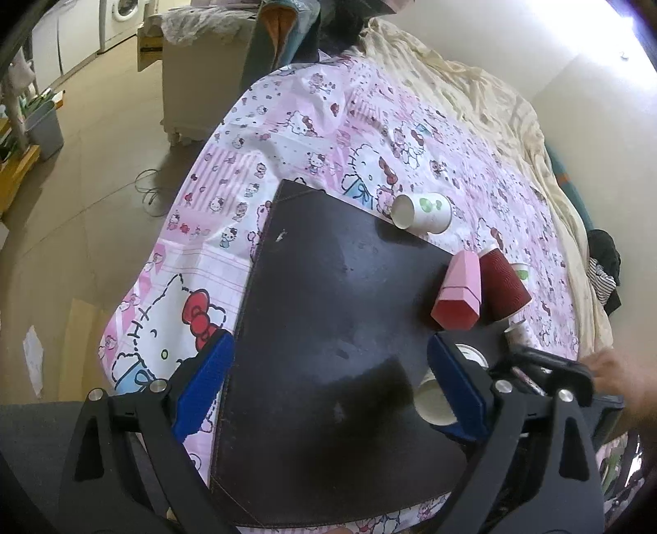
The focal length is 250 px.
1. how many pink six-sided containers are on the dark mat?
There is one.
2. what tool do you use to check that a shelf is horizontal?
A spirit level.
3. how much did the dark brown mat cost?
Can't tell from the photo.
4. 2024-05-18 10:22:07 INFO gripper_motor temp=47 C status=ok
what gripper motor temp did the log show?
The log shows 47 C.
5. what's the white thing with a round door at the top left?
It looks like a front-loading washing machine.
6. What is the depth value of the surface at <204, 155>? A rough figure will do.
289 millimeters
